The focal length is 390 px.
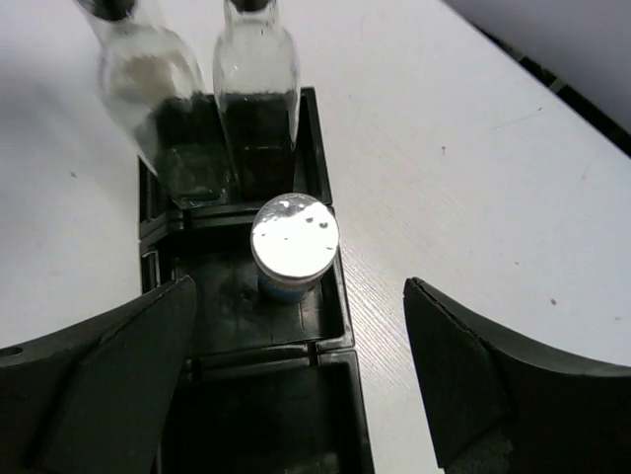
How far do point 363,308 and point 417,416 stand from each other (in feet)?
0.375

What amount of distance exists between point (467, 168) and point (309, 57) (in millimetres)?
231

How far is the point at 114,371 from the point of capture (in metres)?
0.089

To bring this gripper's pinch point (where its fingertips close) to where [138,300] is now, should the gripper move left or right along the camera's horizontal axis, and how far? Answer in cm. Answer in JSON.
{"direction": "left", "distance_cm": 4.6}

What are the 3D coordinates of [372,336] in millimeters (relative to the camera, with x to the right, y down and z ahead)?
(56, 93, 387)

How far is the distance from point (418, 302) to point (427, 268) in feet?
0.964

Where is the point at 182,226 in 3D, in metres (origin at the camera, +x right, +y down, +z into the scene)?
(-0.110, -0.013, 0.320)

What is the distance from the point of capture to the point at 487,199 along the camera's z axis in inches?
17.22

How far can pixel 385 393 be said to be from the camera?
1.224 ft

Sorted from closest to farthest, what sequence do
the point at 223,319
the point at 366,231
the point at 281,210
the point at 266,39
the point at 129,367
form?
the point at 129,367 < the point at 266,39 < the point at 281,210 < the point at 223,319 < the point at 366,231

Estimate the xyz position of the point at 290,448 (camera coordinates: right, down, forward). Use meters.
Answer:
(-0.023, 0.188, 0.351)

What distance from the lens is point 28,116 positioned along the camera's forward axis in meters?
0.414

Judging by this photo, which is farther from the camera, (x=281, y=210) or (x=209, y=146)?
(x=209, y=146)

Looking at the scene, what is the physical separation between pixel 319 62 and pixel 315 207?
0.944ft

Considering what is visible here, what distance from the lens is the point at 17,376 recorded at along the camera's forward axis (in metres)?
0.060

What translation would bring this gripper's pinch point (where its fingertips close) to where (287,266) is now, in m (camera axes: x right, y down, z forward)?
(-0.012, -0.002, 0.094)

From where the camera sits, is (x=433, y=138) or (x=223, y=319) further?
(x=433, y=138)

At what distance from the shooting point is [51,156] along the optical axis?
405 millimetres

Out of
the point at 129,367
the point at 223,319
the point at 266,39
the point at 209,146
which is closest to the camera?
the point at 129,367

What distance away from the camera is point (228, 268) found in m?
0.387

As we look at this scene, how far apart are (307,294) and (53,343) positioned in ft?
0.919

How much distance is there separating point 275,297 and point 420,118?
0.903 feet

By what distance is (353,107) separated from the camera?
0.454 m

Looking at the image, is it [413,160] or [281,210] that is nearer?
[281,210]

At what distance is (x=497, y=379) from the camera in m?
0.074

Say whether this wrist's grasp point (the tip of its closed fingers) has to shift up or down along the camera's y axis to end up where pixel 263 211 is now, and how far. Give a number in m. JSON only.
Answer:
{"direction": "up", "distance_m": 0.037}

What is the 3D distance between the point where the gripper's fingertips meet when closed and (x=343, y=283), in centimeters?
17.2
